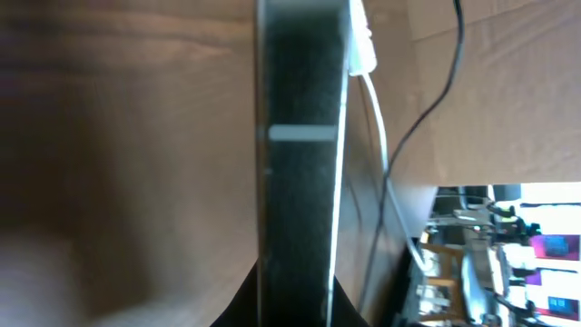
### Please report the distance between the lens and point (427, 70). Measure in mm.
737 millimetres

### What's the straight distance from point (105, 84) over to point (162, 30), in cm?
5.3 centimetres

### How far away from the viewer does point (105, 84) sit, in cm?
15.1 centimetres

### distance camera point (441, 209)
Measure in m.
2.744 metres

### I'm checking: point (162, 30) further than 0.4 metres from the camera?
no

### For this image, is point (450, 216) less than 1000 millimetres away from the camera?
no

